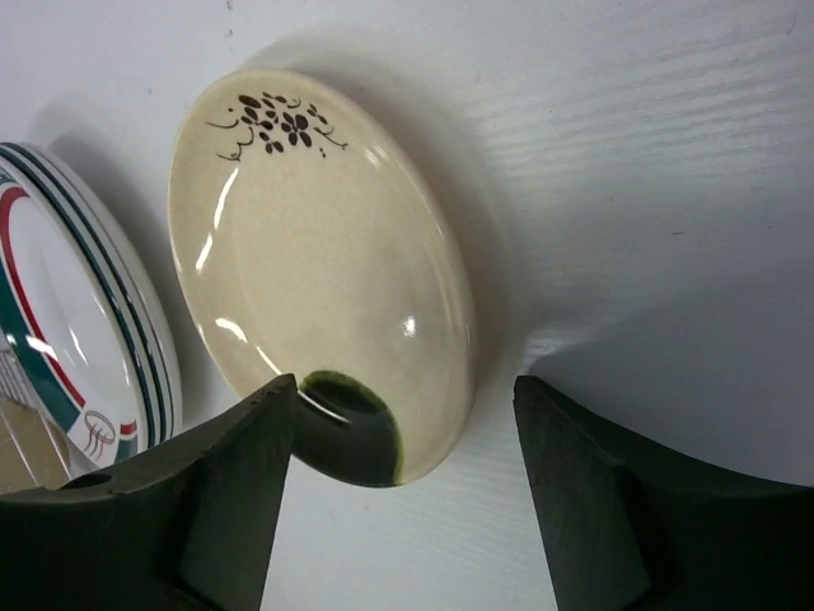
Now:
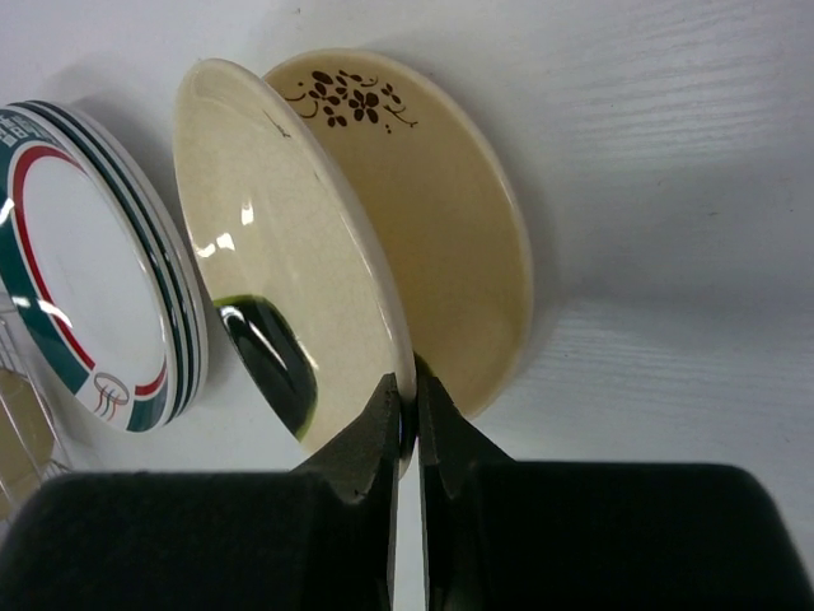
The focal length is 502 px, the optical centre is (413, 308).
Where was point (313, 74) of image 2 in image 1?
[240, 98]
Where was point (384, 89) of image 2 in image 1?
[309, 110]
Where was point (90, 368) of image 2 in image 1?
[81, 406]
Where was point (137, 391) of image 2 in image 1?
[122, 430]
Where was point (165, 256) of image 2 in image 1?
[127, 297]
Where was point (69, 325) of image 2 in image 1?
[60, 362]
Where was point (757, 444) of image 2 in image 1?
hidden
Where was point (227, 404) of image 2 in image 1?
hidden
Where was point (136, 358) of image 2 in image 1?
[120, 396]
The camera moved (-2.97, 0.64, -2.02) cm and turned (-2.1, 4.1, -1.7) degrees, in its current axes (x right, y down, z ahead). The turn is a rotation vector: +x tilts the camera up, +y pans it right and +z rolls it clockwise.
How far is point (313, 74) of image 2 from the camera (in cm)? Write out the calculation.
Same point in image 1: (240, 98)
Lens distortion: small
With the camera's turn undone = (240, 98) rotated by (2.1, -4.1, 1.7) degrees = (202, 64)
Parallax in x = 202 - 313 = -111 px
Pixels from centre = 202 - 413 = -211 px
Depth = (focal length * move right - pixels from centre * move ahead) / parallax = (502 * (-2.97) - (-211) * (-2.02)) / (-111) = (-1490.94 - 426.22) / (-111) = -1917.16 / (-111) = 17.3 cm
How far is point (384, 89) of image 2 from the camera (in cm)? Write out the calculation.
Same point in image 1: (309, 110)
Lens distortion: small
With the camera's turn undone = (309, 110) rotated by (2.1, -4.1, 1.7) degrees = (275, 81)
Parallax in x = 275 - 384 = -109 px
Pixels from centre = 275 - 413 = -138 px
Depth = (focal length * move right - pixels from centre * move ahead) / parallax = (502 * (-2.97) - (-138) * (-2.02)) / (-109) = (-1490.94 - 278.76) / (-109) = -1769.7 / (-109) = 16.2 cm
